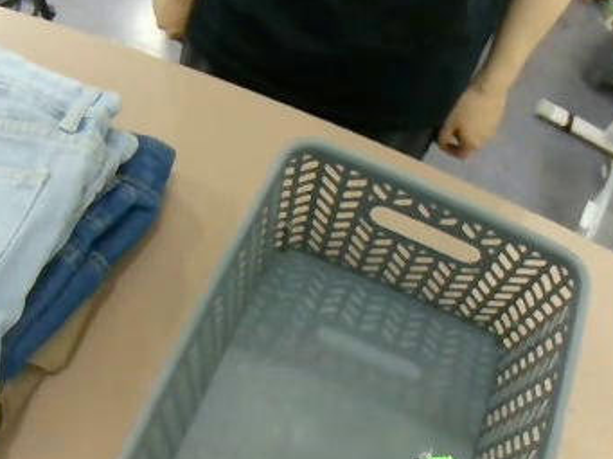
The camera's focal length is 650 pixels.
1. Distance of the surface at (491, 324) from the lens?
49.8cm
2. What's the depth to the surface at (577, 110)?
199.5cm
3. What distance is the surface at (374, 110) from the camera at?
72.7cm
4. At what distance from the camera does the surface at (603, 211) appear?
162.9cm
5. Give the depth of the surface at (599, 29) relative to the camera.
228.8cm
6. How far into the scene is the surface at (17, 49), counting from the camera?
60.3cm
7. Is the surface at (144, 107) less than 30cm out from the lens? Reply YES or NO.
NO
